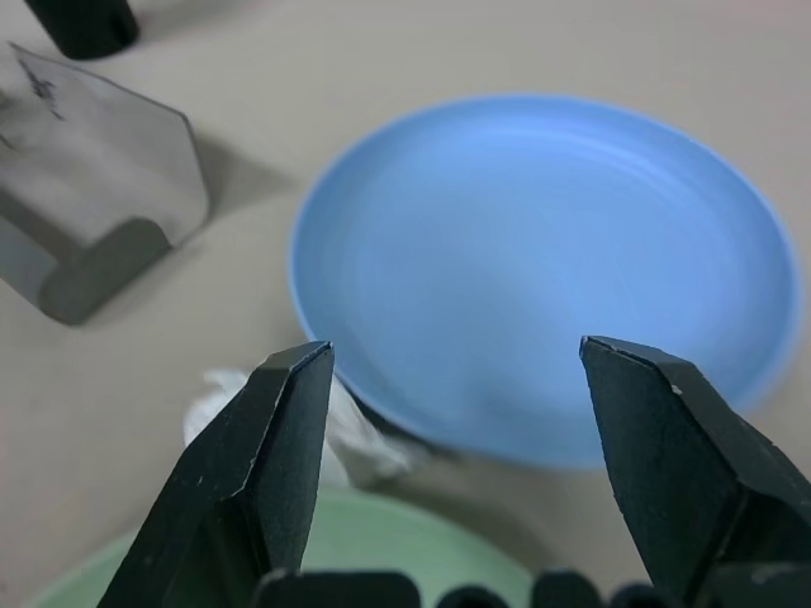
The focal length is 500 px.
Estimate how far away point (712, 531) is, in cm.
6.4
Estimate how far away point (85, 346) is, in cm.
20.5
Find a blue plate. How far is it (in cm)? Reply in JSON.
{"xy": [546, 266], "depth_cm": 21.9}
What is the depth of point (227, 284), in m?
0.22
